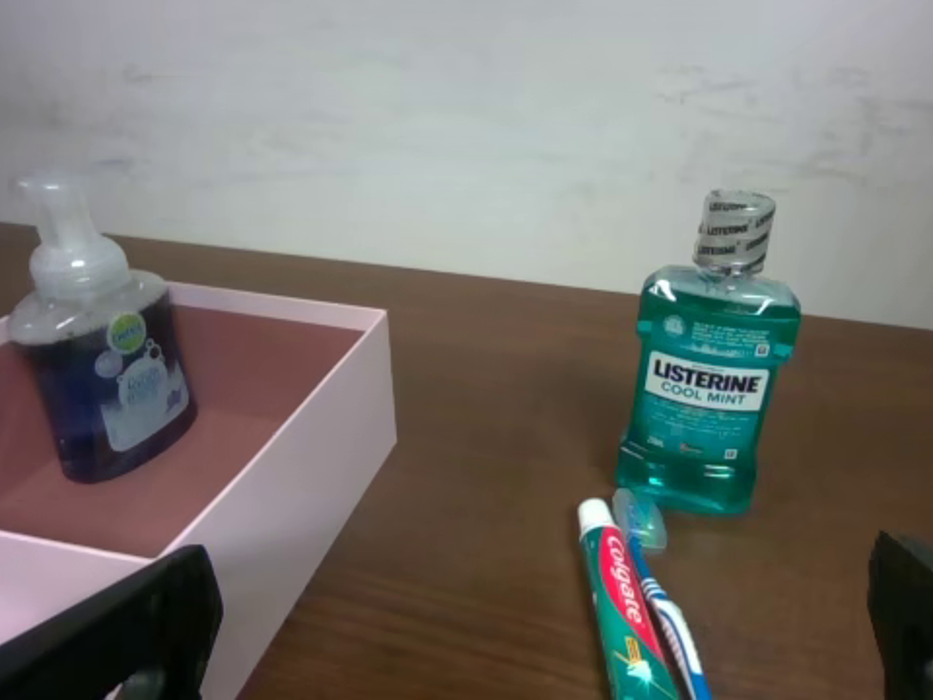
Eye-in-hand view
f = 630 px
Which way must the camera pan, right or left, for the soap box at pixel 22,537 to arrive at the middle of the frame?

left

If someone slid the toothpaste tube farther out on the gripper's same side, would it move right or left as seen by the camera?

right

